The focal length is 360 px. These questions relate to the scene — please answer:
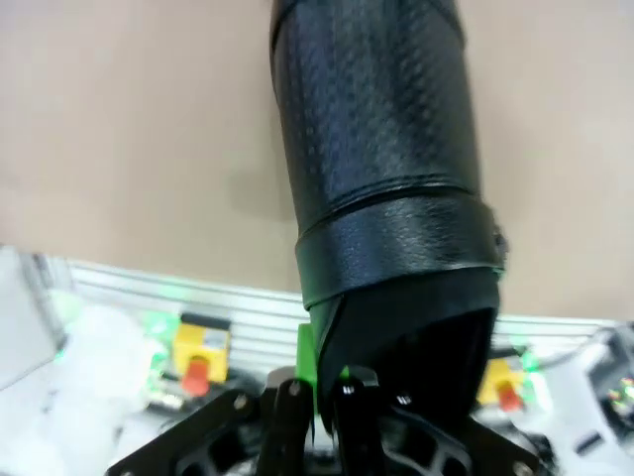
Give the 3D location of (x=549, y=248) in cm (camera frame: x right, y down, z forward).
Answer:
(19.8, 0.3, 26.5)

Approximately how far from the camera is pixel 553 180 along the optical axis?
0.750 ft

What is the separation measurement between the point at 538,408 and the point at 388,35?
692 millimetres

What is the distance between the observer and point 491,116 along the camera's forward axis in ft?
0.667

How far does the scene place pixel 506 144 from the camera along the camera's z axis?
21.4cm

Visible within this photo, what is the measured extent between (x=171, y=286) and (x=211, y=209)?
0.885ft

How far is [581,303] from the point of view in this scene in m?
0.308

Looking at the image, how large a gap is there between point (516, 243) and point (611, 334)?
57.9 cm

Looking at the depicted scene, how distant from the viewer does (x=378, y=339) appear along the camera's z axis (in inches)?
3.51

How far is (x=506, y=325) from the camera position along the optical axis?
1.713 ft

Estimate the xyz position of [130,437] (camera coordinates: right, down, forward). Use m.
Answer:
(-0.265, 0.271, 0.407)

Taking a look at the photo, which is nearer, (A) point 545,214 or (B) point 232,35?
(B) point 232,35

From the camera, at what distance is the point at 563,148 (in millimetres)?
213

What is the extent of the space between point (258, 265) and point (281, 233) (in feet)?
0.115

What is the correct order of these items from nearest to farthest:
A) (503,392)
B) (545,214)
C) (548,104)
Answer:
1. (548,104)
2. (545,214)
3. (503,392)

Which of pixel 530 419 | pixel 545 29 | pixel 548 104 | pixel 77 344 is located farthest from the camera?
pixel 530 419

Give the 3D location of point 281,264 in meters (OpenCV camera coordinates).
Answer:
(-0.028, 0.015, 0.270)

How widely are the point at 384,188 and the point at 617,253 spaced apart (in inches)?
13.15

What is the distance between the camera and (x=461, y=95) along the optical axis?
10.0cm

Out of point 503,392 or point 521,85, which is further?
point 503,392

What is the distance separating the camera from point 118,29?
16.7 cm

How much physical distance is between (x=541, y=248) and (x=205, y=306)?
424 mm
